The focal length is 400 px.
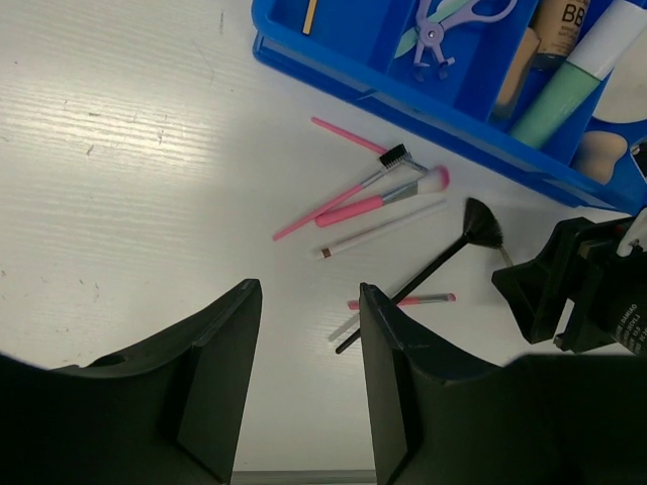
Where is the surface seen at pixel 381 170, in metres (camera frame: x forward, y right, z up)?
(0.331, 0.048, 0.063)

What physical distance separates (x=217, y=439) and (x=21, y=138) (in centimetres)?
28.2

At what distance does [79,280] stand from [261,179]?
0.522 ft

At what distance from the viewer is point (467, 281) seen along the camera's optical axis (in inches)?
14.97

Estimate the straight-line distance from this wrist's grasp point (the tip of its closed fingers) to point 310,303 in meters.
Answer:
0.202

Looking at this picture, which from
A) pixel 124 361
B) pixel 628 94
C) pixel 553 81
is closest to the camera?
pixel 124 361

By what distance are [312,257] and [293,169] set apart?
0.247ft

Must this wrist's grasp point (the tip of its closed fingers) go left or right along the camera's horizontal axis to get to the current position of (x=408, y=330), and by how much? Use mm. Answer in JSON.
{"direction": "right", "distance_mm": 27}

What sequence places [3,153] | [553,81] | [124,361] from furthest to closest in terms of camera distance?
[553,81], [3,153], [124,361]

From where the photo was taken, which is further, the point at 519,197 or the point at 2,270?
the point at 519,197

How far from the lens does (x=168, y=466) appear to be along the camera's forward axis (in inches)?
2.81

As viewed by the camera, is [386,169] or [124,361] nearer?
[124,361]

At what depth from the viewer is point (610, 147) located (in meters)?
0.338

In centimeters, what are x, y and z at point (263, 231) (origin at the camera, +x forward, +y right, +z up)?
(32.5, -4.9, 1.2)

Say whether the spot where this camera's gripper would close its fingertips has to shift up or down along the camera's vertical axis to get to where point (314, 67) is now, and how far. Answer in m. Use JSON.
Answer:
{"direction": "up", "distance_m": 0.138}

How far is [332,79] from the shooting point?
29.1 cm

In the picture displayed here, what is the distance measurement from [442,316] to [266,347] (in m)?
0.169

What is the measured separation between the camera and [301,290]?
1.128 ft

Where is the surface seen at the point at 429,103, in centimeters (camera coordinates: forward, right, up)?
(24.8, 6.6, 9.0)

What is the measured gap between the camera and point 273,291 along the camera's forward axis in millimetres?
338

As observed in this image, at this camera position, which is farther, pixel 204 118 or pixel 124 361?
pixel 204 118

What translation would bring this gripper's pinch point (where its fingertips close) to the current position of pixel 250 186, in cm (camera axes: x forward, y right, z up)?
(16.5, -5.2, 6.4)

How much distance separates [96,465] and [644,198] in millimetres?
404

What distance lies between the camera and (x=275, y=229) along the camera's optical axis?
32.7 centimetres

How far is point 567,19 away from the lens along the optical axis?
0.301 metres

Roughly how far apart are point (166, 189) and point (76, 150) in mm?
66

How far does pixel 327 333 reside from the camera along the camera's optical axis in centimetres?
35.9
